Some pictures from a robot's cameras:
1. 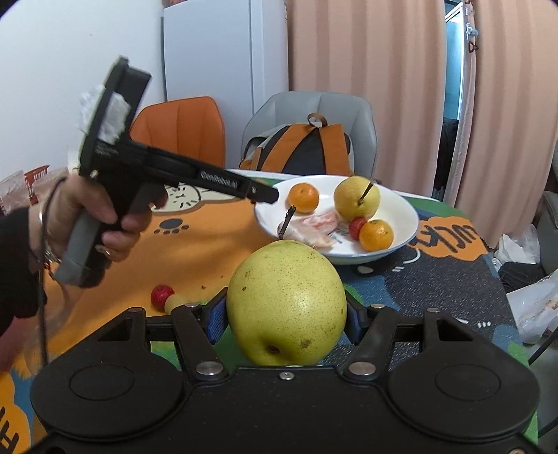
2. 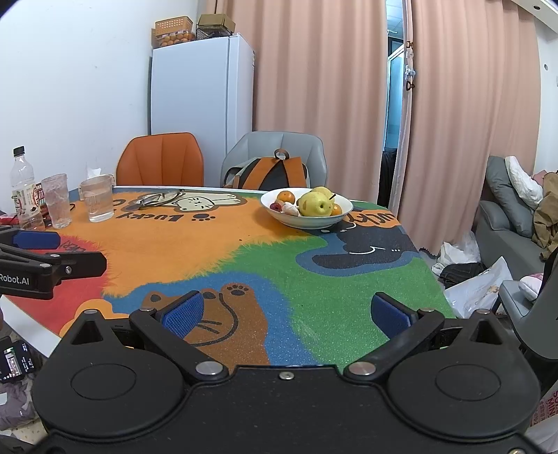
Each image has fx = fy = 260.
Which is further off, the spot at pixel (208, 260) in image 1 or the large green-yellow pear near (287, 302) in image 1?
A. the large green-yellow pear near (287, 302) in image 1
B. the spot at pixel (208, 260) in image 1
B
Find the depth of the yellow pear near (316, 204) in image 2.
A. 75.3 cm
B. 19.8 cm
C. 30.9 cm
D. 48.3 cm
D
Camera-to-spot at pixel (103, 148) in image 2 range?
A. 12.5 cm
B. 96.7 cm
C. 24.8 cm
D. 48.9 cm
B
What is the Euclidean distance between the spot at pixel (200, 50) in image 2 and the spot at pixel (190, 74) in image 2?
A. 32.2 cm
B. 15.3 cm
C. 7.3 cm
B
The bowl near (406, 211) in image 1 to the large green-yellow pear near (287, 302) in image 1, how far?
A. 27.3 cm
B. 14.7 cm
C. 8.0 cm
A
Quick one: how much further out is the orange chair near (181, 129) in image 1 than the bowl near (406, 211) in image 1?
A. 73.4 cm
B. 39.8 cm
A
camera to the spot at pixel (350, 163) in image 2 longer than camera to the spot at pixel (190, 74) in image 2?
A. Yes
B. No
A
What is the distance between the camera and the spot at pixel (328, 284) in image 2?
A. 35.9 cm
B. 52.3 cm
A
